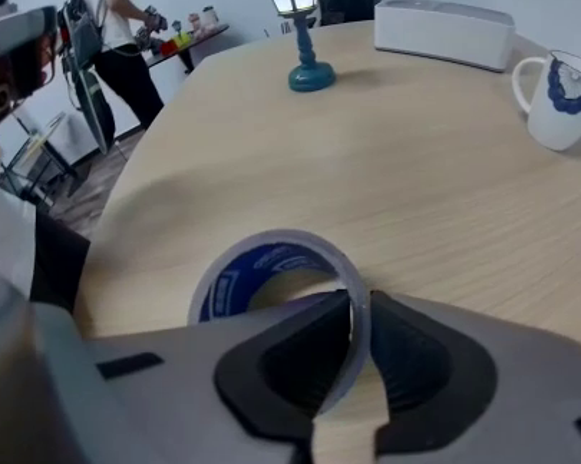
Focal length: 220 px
farther from camera: point (x=332, y=176) or point (x=517, y=238)?
[1] point (x=332, y=176)
[2] point (x=517, y=238)

1

So how far away from us is point (x=190, y=108) in this picture?
[1] 0.368 m
[2] 0.193 m

1

Given point (x=535, y=138) and point (x=270, y=32), return the one farther from the camera.
[1] point (x=270, y=32)
[2] point (x=535, y=138)

1

Is it point (x=541, y=181) or point (x=376, y=90) that's farther from the camera?
[1] point (x=541, y=181)
[2] point (x=376, y=90)

2

